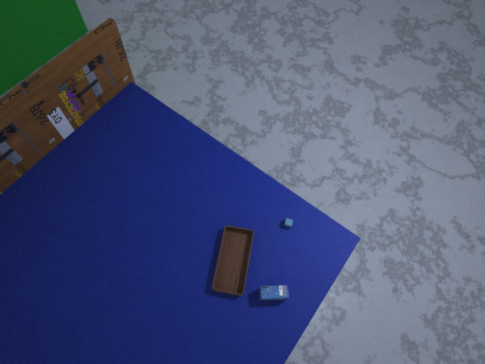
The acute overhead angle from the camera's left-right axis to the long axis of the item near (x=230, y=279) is 80 degrees.
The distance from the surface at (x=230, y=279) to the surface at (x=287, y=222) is 21.5 centimeters.
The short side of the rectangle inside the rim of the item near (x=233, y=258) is 7.4 centimeters.
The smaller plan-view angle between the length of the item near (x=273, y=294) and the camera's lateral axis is 3 degrees.
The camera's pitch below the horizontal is 65 degrees.
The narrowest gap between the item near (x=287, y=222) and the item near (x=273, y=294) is 15.8 centimeters.
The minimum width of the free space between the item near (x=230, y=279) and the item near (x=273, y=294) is 3.7 centimeters.
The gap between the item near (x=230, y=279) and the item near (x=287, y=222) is 8.7 centimeters.
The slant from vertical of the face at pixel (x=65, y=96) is 0 degrees.
